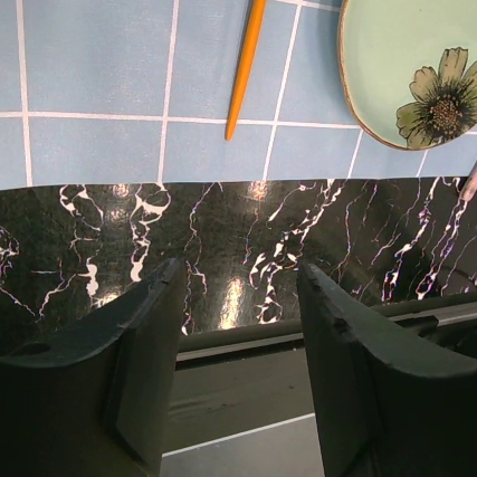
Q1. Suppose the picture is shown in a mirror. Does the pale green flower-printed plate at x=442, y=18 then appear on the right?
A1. No

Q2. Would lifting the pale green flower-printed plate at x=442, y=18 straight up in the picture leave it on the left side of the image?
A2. No

